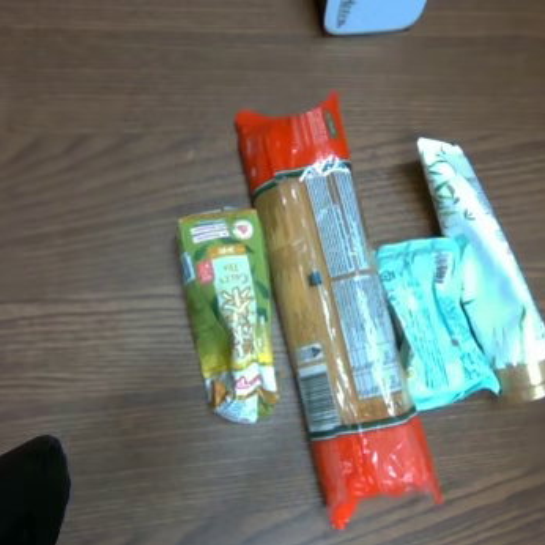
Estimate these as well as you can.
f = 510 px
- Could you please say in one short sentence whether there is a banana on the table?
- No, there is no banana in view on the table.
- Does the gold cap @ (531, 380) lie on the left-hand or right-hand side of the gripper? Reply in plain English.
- From the hand's current position, the gold cap @ (531, 380) is to the right.
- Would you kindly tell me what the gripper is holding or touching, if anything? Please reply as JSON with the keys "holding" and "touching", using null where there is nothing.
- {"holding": null, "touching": null}
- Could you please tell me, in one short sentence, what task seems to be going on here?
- The gripper seems to be positioned over a table of packaged items, perhaps to pick one up or arrange them.
